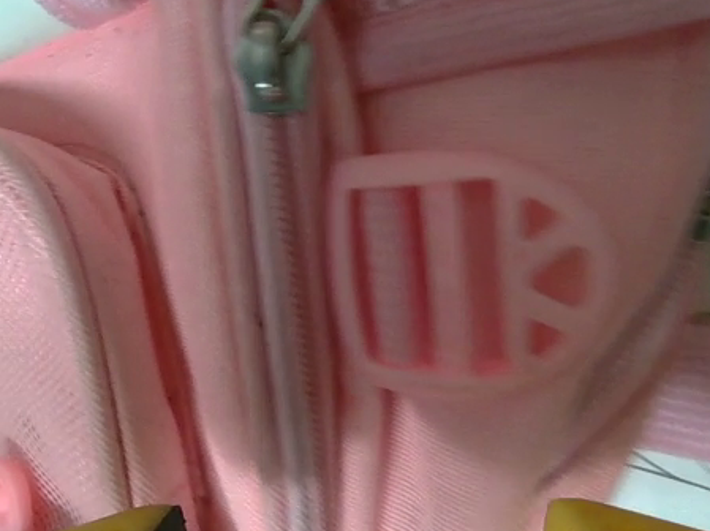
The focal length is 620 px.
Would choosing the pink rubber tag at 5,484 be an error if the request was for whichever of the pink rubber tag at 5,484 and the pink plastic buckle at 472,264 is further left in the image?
no
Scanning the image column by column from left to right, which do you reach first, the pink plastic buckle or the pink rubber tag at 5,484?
the pink rubber tag
